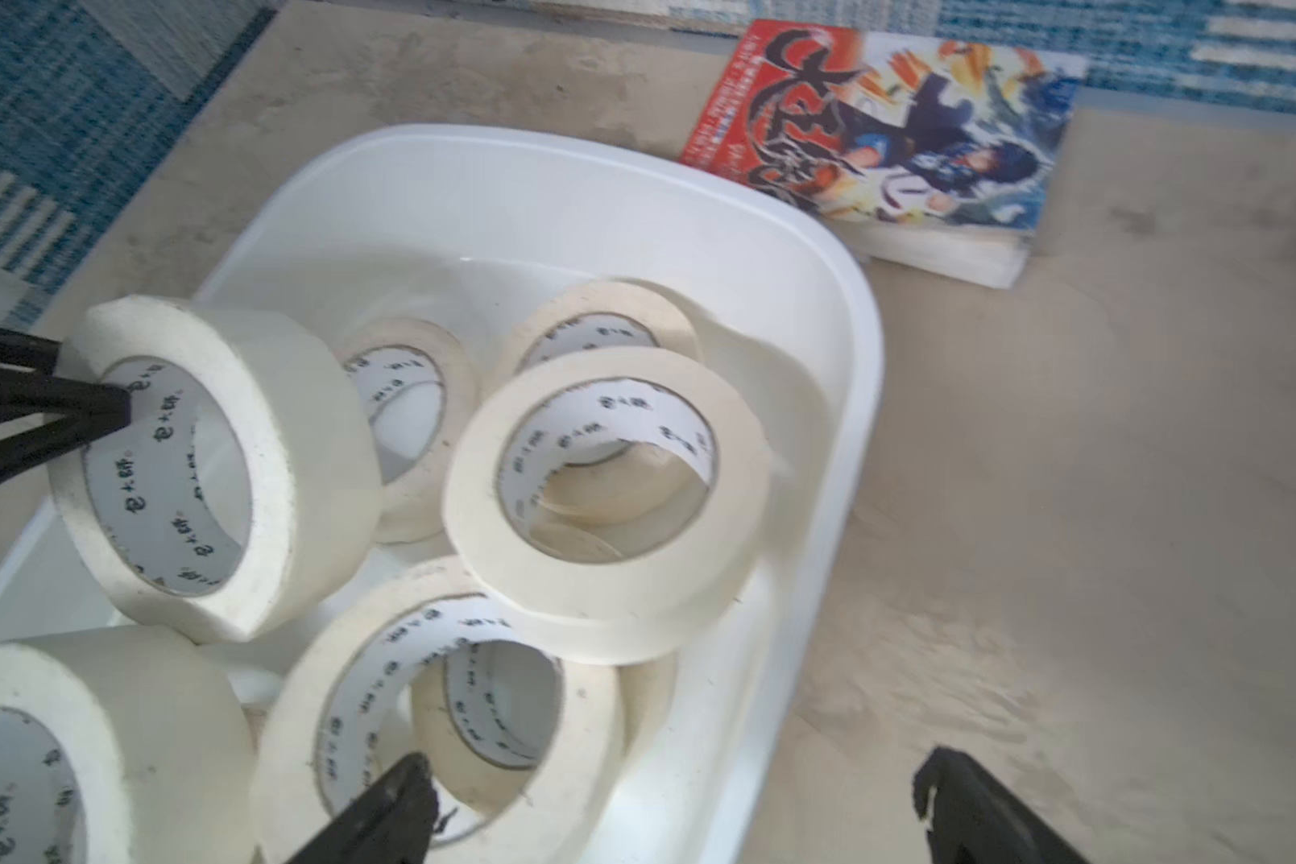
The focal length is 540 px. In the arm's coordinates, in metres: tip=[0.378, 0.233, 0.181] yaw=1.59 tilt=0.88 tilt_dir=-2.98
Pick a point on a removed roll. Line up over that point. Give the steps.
Removed roll: at (619, 612)
Spot straight below the gripper: (731, 763)
Gap right in the image ~ -0.032 m
Gap up in the image ~ 0.041 m
Image right, in the arm's axes = (cos(yaw), sin(yaw)) = (cos(1.59), sin(1.59)) = (-0.019, 1.000)
Image up, in the arm's axes = (-sin(yaw), cos(yaw)) = (-1.000, -0.019)
Move = gap right * image right + gap up * image up = -0.032 * (-0.019, 1.000) + 0.041 * (-1.000, -0.019) = (-0.040, -0.033) m
Target = tip + move = (0.378, 0.233) + (-0.040, -0.033) = (0.338, 0.200) m
Distance to move = sqrt((-0.040)**2 + (-0.033)**2) = 0.052 m
Lined up before the move (within 0.02 m)? 0.052 >= 0.02, so no
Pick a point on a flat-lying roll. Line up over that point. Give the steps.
Flat-lying roll: at (399, 353)
Spot straight below the gripper: (731, 763)
Gap right in the image ~ -0.197 m
Gap up in the image ~ 0.200 m
Image right, in the arm's axes = (cos(yaw), sin(yaw)) = (cos(1.59), sin(1.59)) = (-0.019, 1.000)
Image up, in the arm's axes = (-sin(yaw), cos(yaw)) = (-1.000, -0.019)
Move = gap right * image right + gap up * image up = -0.197 * (-0.019, 1.000) + 0.200 * (-1.000, -0.019) = (-0.196, -0.201) m
Target = tip + move = (0.378, 0.233) + (-0.196, -0.201) = (0.182, 0.032) m
Distance to move = sqrt((-0.196)**2 + (-0.201)**2) = 0.281 m
Lined up before the move (within 0.02 m)? 0.281 >= 0.02, so no
